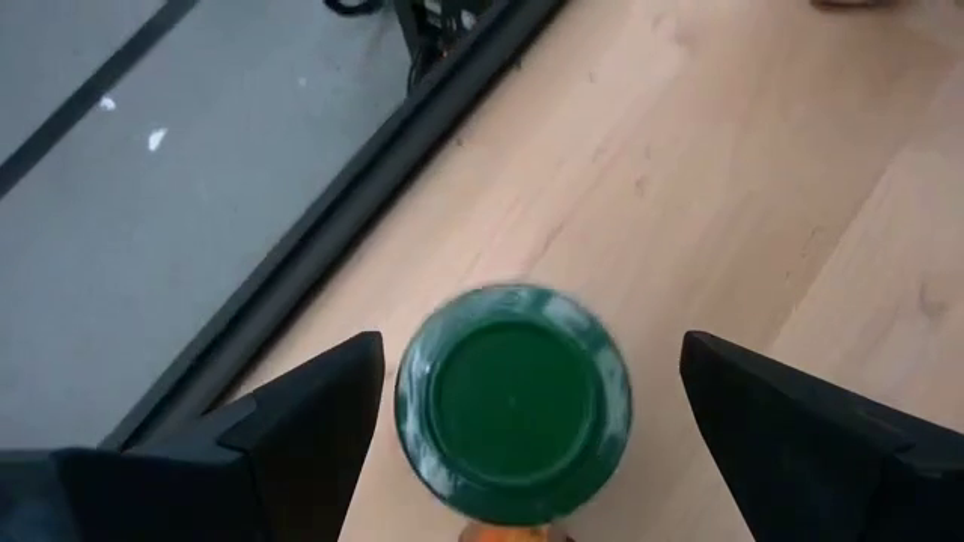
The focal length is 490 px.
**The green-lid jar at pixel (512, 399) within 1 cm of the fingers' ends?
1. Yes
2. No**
2

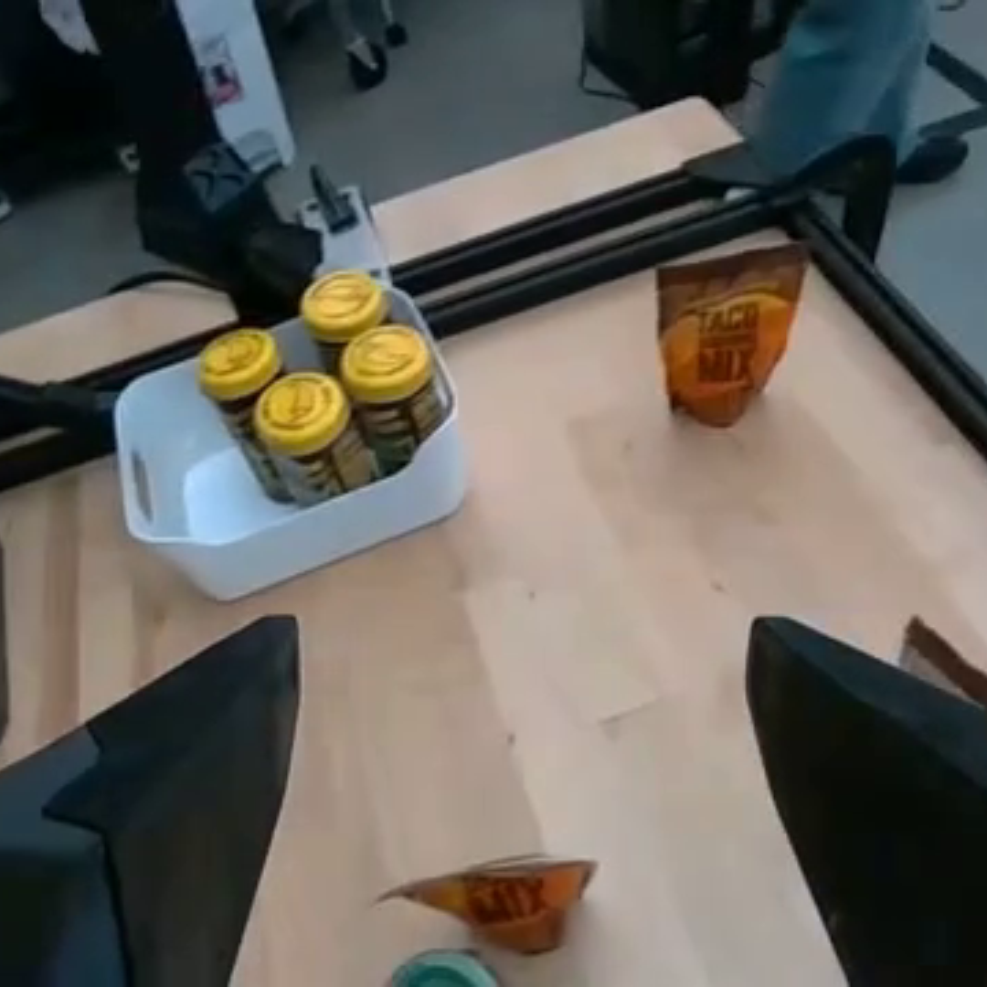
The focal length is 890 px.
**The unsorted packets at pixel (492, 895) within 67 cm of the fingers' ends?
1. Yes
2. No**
1

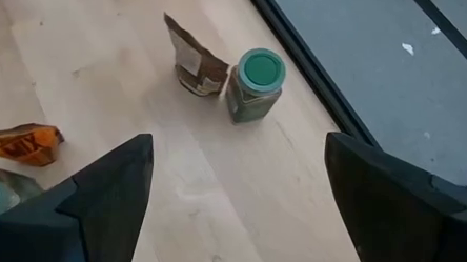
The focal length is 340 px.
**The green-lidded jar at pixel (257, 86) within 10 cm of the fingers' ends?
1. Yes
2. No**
2

